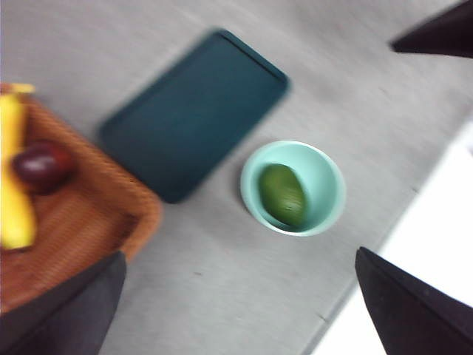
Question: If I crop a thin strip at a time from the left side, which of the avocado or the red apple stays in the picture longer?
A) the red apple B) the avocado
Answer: B

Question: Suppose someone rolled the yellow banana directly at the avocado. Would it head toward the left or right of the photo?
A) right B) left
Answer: A

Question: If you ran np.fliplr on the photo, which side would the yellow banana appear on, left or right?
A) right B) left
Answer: A

